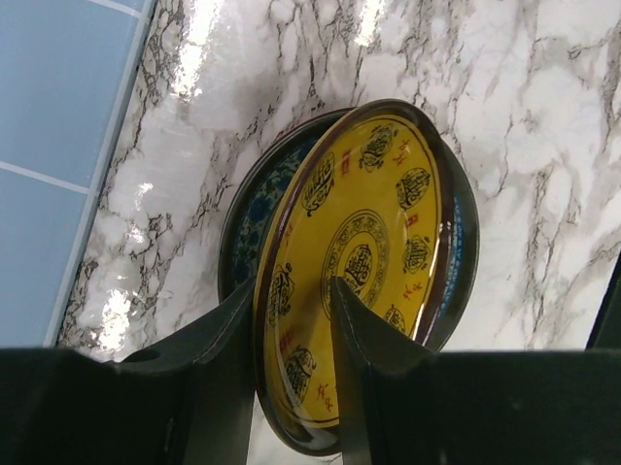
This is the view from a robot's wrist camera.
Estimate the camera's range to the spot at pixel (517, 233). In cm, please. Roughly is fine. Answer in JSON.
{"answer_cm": 28}
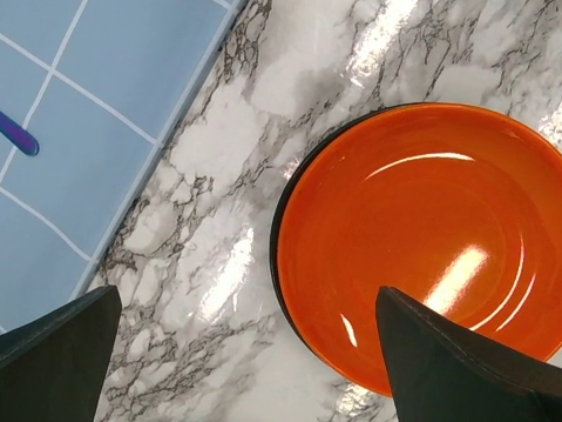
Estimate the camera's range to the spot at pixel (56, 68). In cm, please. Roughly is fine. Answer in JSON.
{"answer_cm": 27}
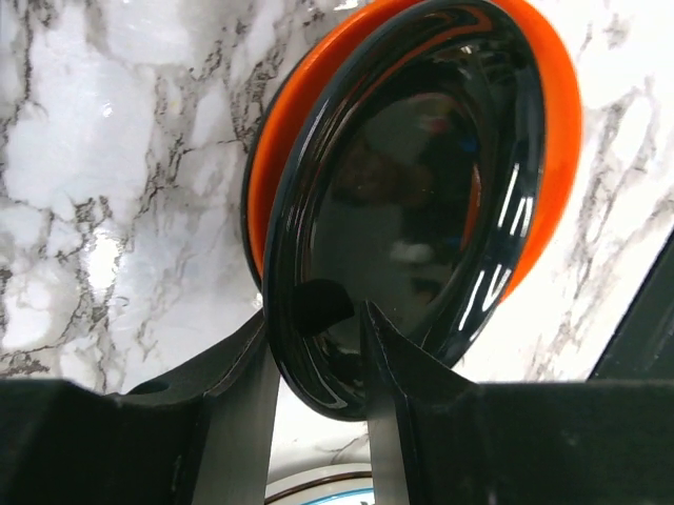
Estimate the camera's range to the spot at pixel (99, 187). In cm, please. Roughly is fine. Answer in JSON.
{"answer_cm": 15}
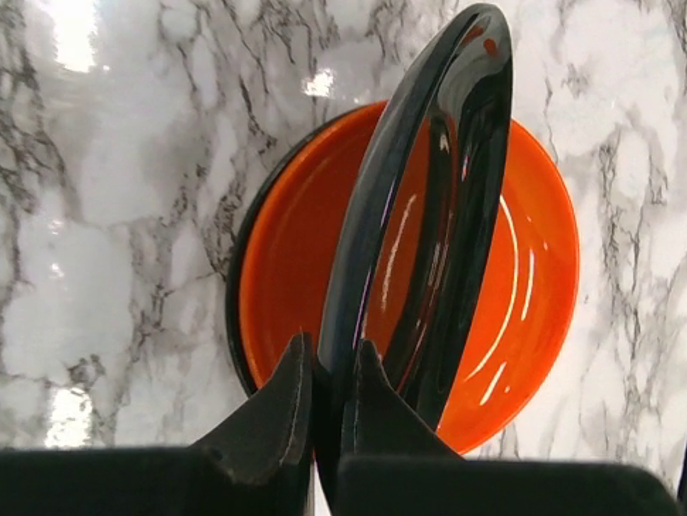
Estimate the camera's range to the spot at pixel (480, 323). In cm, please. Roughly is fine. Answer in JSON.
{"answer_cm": 24}
